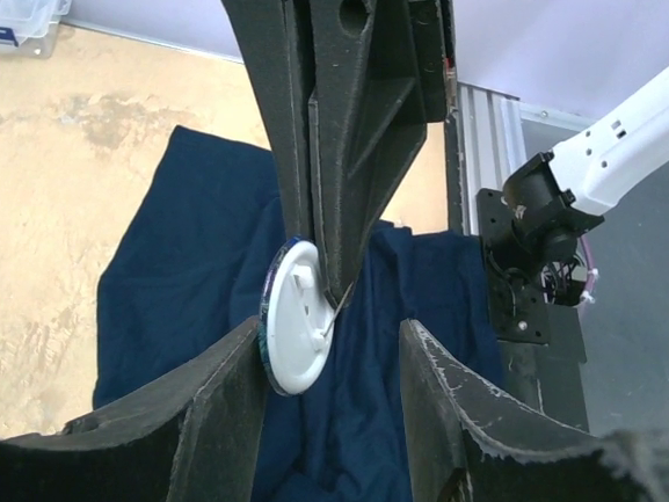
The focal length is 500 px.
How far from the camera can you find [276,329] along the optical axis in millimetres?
125

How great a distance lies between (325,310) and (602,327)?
20.08 inches

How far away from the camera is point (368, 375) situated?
0.451 meters

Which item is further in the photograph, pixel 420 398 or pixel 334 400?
pixel 334 400

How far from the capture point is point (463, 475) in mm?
62

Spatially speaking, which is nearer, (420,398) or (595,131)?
(420,398)

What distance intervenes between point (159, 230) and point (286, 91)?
0.408 m

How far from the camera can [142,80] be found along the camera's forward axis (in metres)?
0.621

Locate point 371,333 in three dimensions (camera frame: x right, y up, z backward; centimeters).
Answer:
(3.6, -7.8, -47.7)

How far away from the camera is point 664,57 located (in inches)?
25.73

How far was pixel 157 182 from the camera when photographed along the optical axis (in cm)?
54.4

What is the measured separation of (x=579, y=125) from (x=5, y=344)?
0.764 m

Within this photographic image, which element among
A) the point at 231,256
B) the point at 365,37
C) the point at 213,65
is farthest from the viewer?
the point at 213,65

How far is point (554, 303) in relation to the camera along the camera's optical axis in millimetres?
556

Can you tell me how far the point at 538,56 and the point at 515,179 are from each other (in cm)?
29.7

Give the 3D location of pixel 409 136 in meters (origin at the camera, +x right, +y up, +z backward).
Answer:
(0.027, 0.041, -0.179)

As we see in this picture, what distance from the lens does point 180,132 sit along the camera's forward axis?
1.909 ft

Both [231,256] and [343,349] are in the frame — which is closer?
[343,349]

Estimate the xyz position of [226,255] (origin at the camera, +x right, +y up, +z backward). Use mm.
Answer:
(-108, -5, -512)

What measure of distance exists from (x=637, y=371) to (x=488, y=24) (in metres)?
0.464

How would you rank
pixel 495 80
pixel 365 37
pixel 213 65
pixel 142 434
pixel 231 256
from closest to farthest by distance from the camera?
pixel 142 434 → pixel 365 37 → pixel 231 256 → pixel 213 65 → pixel 495 80

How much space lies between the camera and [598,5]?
23.73 inches

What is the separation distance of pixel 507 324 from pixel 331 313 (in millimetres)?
419
